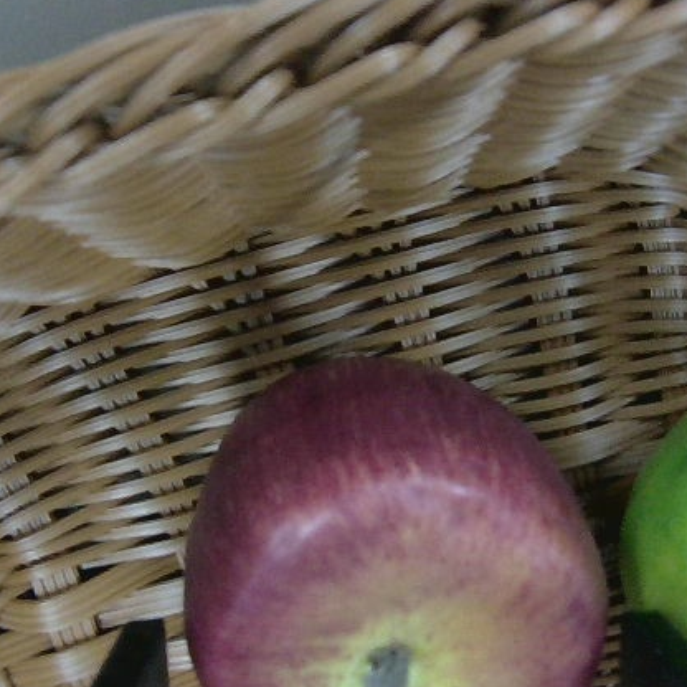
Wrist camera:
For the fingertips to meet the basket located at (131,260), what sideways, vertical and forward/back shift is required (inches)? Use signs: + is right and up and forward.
[-1.9, +3.0, -0.4]
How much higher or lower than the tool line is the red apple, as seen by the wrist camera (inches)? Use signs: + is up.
+1.3
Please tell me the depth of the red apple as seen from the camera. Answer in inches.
4.5
